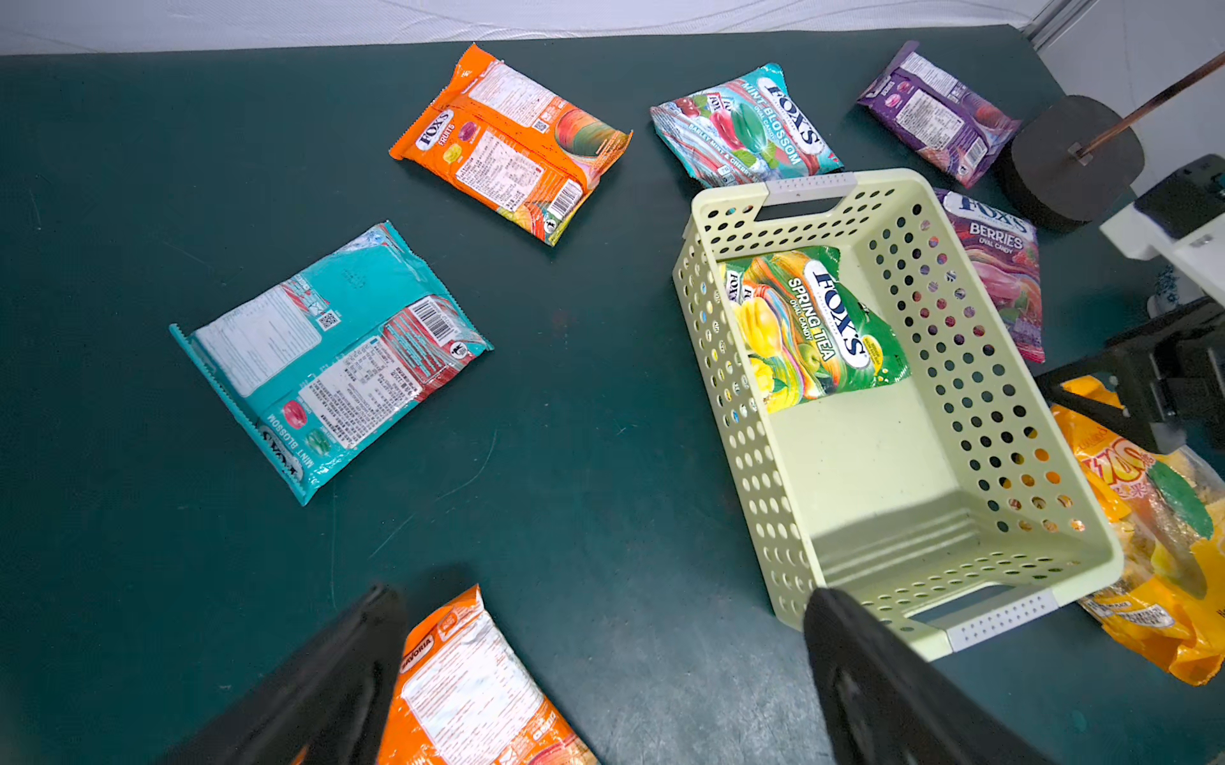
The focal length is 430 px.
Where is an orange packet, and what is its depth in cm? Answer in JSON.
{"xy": [508, 141], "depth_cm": 36.4}
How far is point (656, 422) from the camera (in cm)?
32.7
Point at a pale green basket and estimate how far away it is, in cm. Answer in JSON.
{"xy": [916, 495], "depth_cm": 33.9}
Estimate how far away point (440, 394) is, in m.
0.310
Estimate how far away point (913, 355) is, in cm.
36.8
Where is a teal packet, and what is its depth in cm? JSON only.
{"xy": [329, 354], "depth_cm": 28.6}
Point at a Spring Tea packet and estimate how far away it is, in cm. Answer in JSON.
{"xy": [823, 346], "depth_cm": 34.4}
